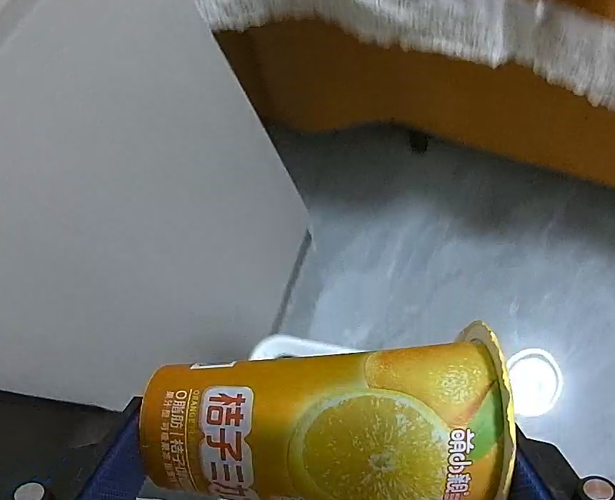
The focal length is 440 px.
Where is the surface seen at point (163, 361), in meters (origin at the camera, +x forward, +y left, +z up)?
(0.391, 0.137, -0.103)

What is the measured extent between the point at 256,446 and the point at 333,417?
0.019 m

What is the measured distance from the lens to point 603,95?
14.00 inches

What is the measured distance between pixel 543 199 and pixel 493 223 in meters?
0.110

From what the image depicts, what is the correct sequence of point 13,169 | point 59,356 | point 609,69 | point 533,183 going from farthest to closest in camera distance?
point 533,183 → point 609,69 → point 59,356 → point 13,169

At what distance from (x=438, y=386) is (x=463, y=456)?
0.67 inches

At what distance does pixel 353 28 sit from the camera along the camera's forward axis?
0.419m

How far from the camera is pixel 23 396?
0.231m

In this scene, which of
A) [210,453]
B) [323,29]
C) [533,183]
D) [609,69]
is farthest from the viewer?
[533,183]

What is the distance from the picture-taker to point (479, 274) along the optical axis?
2.234 feet

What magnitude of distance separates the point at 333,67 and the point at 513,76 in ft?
0.775

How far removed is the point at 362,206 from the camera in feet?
2.552

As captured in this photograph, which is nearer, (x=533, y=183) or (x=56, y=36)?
(x=56, y=36)

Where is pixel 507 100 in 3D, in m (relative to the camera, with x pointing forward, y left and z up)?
(0.501, -0.255, 0.197)

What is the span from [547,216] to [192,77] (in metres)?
0.627

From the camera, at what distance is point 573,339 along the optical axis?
0.600 m

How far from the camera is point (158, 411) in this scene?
10.1cm

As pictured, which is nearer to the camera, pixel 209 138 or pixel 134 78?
pixel 134 78

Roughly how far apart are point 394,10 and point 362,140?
0.461 m

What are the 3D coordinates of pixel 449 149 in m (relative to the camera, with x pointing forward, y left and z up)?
(0.784, -0.266, 0.193)

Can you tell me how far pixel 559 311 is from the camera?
0.623 meters

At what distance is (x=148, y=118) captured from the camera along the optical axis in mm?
306

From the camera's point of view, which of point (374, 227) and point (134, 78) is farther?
point (374, 227)
